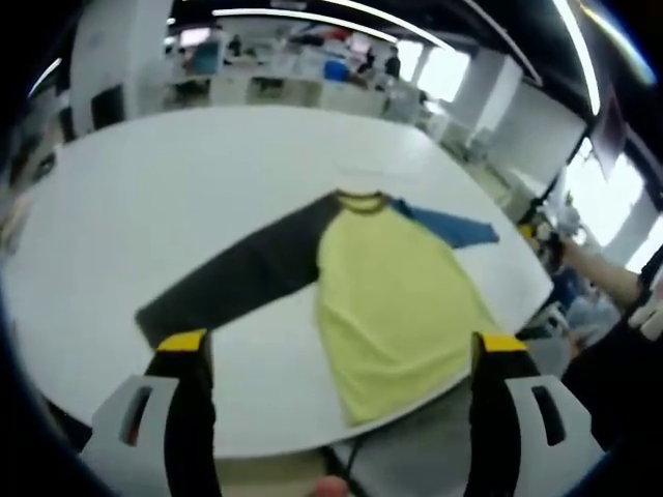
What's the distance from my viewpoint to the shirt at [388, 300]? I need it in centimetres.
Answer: 35 cm
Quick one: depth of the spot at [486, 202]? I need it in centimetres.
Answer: 77 cm
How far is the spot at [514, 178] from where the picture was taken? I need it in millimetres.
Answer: 1806 mm
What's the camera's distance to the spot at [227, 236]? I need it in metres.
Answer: 0.35 m
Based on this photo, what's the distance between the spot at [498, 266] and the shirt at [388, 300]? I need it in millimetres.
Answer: 405 mm
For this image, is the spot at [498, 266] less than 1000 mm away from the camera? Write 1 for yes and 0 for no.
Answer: 1
